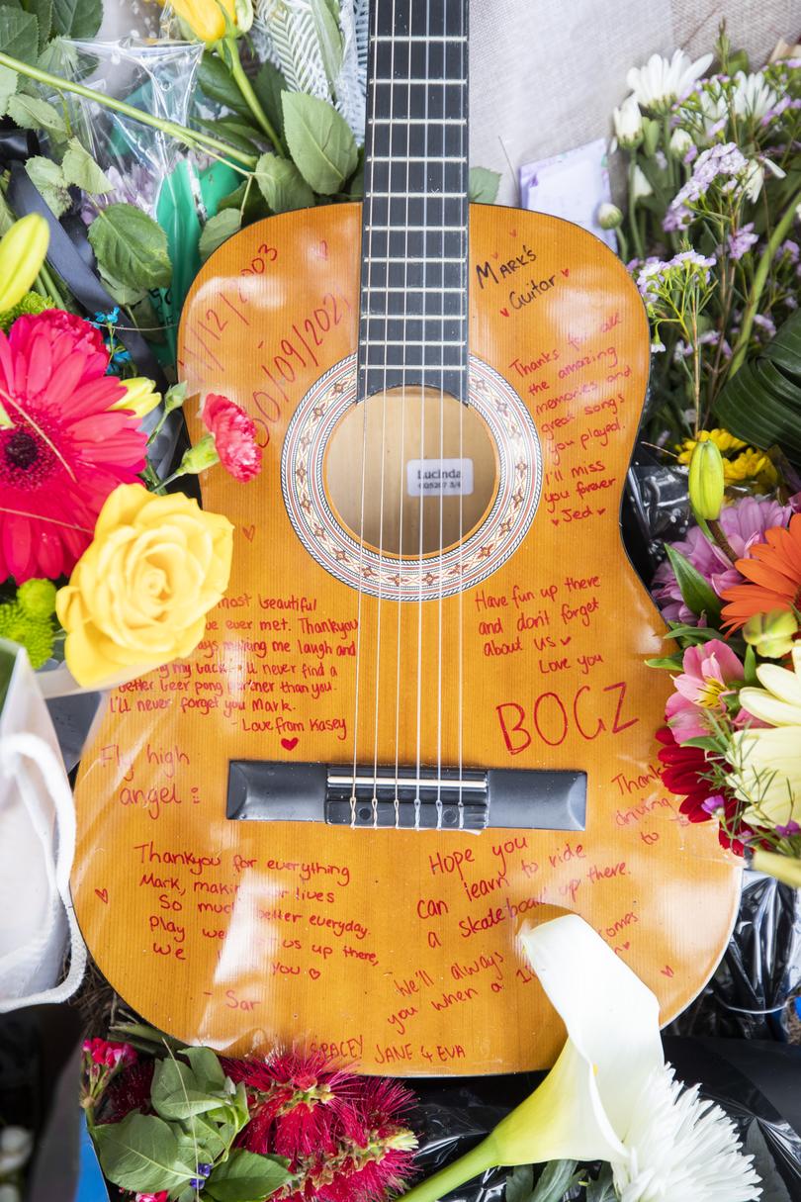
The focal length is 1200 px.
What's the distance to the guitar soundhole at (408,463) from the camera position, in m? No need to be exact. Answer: 0.70 m
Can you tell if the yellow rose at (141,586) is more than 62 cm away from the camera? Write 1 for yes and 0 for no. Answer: 0
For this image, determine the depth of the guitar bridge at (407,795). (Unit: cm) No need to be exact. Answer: 64 cm
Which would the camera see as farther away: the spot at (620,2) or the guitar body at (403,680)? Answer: the spot at (620,2)
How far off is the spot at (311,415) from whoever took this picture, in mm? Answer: 659 mm
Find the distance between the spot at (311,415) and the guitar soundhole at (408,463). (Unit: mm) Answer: 73 mm
